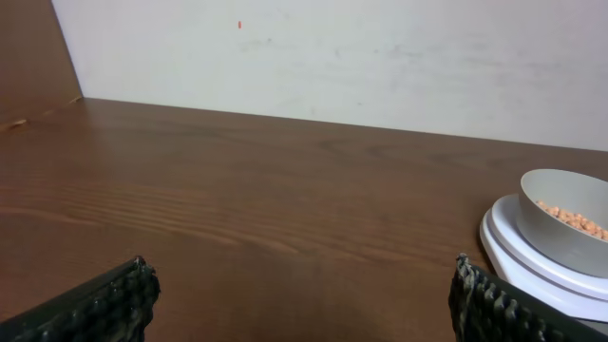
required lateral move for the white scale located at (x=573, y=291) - Right.
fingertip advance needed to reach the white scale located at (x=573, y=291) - 12cm.
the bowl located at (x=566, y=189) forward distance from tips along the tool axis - 22cm.
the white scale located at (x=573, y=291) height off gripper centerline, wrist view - Down 14cm.
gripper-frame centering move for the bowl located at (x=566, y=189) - Right 28cm, down 9cm.
